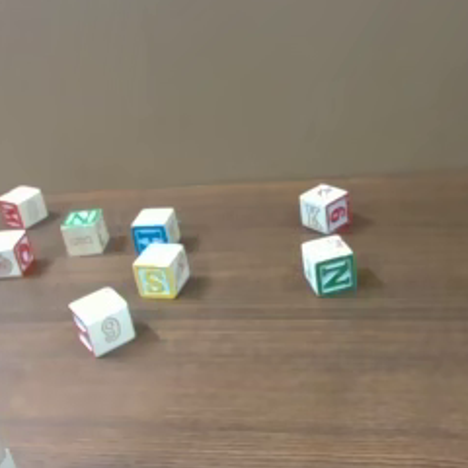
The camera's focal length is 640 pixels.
Before I pick it up, is the yellow-faced cube @ [162, 272] wider than 0.02 meters? Yes or no? Yes.
